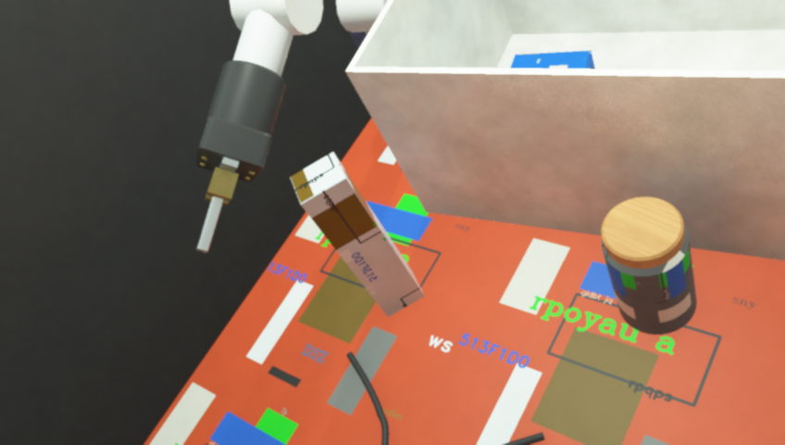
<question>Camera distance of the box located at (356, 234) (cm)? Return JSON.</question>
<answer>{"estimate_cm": 65.1}</answer>
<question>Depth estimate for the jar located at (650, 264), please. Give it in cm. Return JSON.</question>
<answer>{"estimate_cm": 54.1}</answer>
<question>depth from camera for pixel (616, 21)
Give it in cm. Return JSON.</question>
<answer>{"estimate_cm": 85.4}</answer>
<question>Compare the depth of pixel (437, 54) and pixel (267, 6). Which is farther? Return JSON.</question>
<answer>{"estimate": "pixel (437, 54)"}</answer>
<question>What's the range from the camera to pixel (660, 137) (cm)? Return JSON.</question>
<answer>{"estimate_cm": 56.0}</answer>
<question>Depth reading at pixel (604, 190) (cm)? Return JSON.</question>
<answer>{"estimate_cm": 64.6}</answer>
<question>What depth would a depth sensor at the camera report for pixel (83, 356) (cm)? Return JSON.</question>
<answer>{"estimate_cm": 100.3}</answer>
